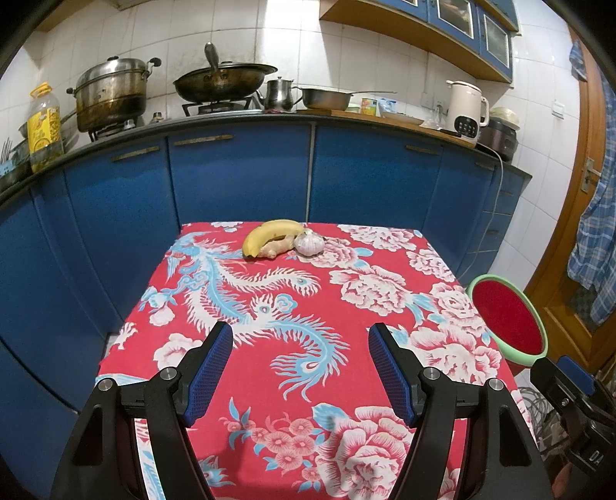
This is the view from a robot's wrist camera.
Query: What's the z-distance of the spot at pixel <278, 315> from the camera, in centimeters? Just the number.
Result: 31.6
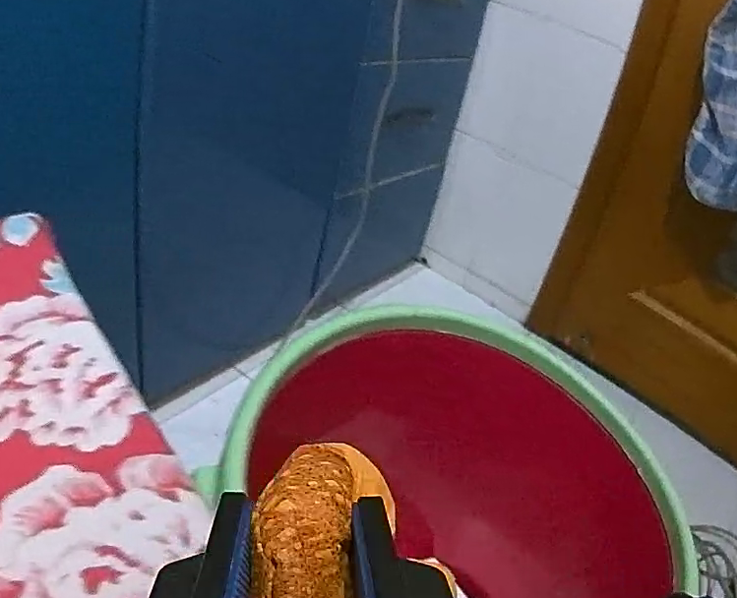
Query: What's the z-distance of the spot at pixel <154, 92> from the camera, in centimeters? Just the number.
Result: 61.8
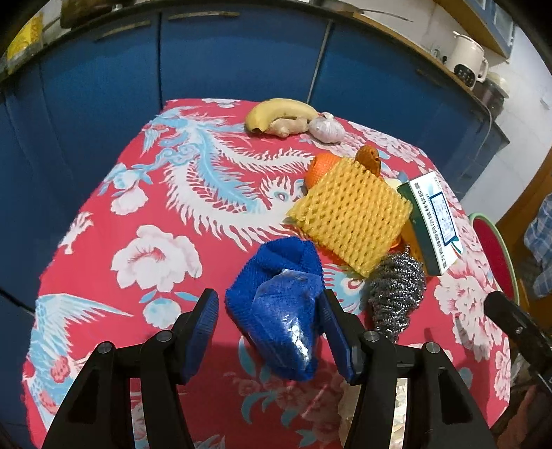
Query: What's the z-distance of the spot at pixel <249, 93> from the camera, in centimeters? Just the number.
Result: 46.6
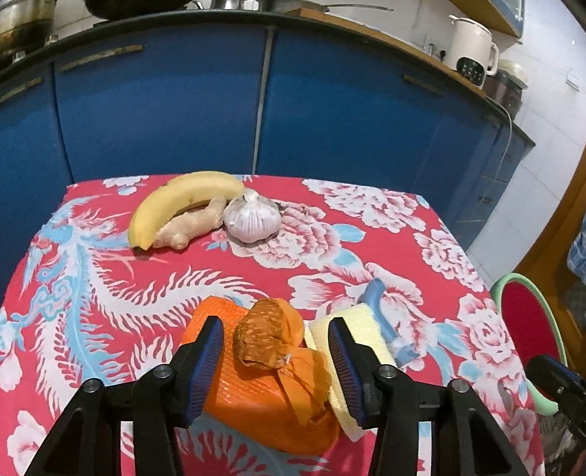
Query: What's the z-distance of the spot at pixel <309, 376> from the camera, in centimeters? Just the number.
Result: 11.7
